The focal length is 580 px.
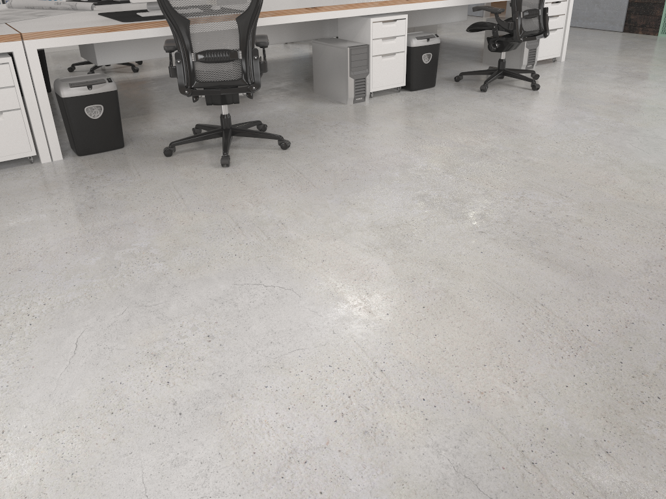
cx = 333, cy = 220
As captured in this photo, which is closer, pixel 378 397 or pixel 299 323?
pixel 378 397

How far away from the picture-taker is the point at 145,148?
379cm

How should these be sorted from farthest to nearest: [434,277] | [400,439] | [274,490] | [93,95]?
[93,95] → [434,277] → [400,439] → [274,490]

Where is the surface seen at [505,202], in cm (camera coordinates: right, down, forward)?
(87, -9, 289)

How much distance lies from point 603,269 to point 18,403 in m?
2.11

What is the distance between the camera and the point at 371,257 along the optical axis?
2414mm

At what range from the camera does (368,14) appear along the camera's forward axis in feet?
14.9

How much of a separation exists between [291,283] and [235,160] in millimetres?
1506

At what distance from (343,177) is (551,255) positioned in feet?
4.15

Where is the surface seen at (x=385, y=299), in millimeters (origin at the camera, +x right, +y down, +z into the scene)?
(193, 294, 2125)

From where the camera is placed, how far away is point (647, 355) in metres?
1.81

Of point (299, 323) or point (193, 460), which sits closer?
point (193, 460)

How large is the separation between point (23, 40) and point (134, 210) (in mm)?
1296

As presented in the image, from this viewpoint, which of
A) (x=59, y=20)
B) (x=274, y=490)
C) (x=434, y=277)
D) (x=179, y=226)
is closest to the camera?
(x=274, y=490)

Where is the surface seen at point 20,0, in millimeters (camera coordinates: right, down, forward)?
(-2498, -1761, 4605)

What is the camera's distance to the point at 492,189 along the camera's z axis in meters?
3.04

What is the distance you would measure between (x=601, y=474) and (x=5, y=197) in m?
3.03

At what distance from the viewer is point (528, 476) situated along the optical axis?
1.41 m

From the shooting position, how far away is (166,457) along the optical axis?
1490 millimetres

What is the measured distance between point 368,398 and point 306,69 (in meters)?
4.87

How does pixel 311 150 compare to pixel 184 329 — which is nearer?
pixel 184 329

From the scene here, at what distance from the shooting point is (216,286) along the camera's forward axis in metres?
2.23

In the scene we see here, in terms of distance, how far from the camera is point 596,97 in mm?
4750
